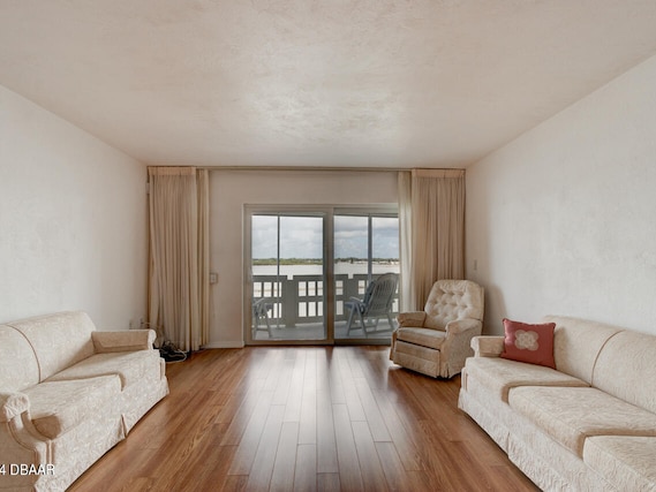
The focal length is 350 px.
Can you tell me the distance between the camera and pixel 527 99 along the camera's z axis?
2788 mm

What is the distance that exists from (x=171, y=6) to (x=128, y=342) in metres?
2.68

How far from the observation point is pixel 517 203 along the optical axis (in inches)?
145

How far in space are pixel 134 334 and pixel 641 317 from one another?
12.8 ft

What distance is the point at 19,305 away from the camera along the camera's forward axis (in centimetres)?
272

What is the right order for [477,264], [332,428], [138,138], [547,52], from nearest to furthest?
[547,52] → [332,428] → [138,138] → [477,264]

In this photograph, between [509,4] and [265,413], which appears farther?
[265,413]

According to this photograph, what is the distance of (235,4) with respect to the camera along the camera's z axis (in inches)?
68.1

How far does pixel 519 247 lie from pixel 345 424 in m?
2.48

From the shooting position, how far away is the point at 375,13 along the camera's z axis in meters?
1.79

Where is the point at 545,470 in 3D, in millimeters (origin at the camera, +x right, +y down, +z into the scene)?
(1177, 1214, 1901)

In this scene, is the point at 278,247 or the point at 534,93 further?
the point at 278,247

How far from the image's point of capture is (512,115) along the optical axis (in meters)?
3.11

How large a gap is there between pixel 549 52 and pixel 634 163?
3.10 feet

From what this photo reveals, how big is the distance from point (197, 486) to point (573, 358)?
2.61m

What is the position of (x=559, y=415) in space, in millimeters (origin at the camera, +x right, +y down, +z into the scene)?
(1227, 897, 1863)

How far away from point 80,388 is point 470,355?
3624mm

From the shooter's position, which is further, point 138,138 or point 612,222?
point 138,138

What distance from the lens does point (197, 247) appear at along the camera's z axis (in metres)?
4.87

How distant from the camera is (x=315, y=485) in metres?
1.98

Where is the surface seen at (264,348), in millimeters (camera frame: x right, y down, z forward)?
(-886, 1437, 4980)

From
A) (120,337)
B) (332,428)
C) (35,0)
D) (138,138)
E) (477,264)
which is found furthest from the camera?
(477,264)

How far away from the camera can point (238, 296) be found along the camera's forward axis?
16.5ft
